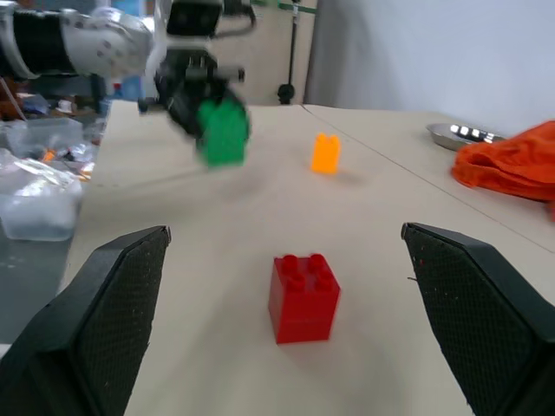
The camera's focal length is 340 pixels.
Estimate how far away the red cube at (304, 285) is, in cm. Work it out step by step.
Real size ~ 4.8 cm
Edges: (304, 256), (304, 341)
Size in pixels = 341 - 256 = 85 px
Depth = focal length * real size / size in pixels = 340 * 4.8 / 85 = 19.2 cm
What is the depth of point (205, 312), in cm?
20.7
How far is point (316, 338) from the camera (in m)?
0.19
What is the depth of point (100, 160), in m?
0.39
